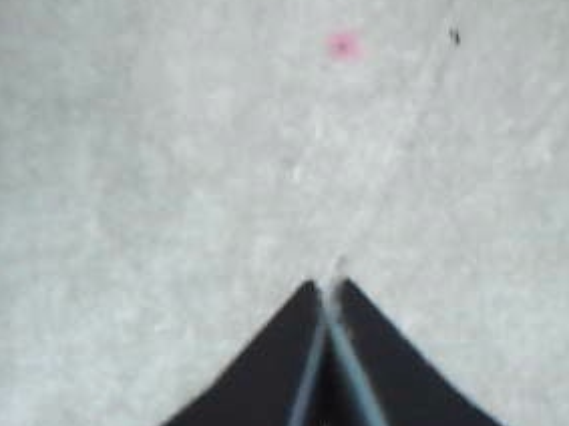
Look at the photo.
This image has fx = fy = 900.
At what distance from the camera does the surface at 97,41 appear? Roughly is fine. Spell it out.
Thirteen inches.
Say the depth of the surface at 107,81. Roughly is fine. Spell it out.
Thirteen inches.
Please report the distance between the lens and the surface at 296,364. Roughly is fine. Spell it out.
Four inches.
How far apart, point to point, are the surface at 97,41 and the surface at 338,83? Roughly is fine. Spell it out.
Four inches.
Looking at this photo, what's the depth of the surface at 141,410? Roughly is fine. Spell it out.
Twelve inches.
Could you work out the distance between the surface at 107,81 and the surface at 473,216? Roughly is fine. Spell it out.
Five inches.
Kindly provide the distance between the surface at 555,61 and the surface at 296,364. Roughly is fine. Spell it out.
Eight inches.
For this image, determine the depth of the surface at 555,61. Roughly is fine. Spell it out.
Eleven inches.
